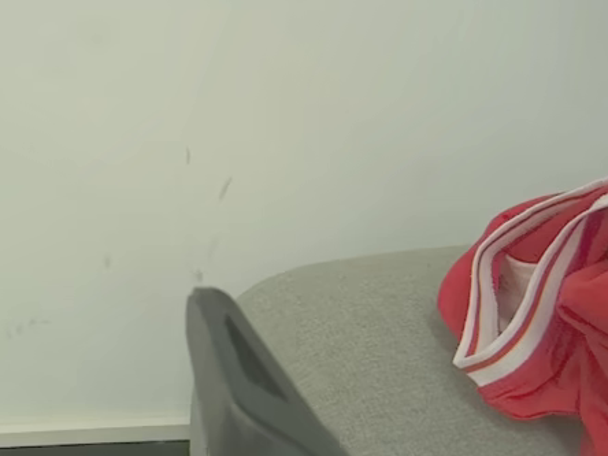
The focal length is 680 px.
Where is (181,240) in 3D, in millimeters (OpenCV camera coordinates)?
(-116, 10, 657)

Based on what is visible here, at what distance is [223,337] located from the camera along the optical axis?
10.1cm

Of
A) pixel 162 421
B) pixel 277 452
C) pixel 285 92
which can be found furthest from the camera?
pixel 162 421

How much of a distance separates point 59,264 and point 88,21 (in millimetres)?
236

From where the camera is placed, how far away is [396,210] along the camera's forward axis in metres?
0.683

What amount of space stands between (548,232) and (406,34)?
0.278 metres

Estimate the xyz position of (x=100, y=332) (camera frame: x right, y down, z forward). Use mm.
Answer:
(-207, 107, 682)

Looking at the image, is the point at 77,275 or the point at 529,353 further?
the point at 77,275

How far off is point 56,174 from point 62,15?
0.142 metres

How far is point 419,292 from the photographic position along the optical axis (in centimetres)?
47.4

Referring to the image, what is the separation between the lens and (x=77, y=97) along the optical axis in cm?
58.7

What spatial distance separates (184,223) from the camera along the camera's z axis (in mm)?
651

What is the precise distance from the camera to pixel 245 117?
62.3cm

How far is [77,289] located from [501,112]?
415mm

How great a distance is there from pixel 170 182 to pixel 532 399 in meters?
0.382

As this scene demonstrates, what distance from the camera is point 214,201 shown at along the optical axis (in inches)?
25.55

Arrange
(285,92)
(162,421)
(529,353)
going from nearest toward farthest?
(529,353)
(285,92)
(162,421)

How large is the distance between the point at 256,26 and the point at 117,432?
1.474 feet

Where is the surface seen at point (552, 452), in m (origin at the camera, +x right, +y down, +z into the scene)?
(0.107, 0.101, 0.338)

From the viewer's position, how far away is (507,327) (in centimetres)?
38.7

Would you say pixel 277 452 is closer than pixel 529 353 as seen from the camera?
Yes

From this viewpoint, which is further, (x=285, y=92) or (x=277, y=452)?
(x=285, y=92)

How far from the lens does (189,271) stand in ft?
2.195
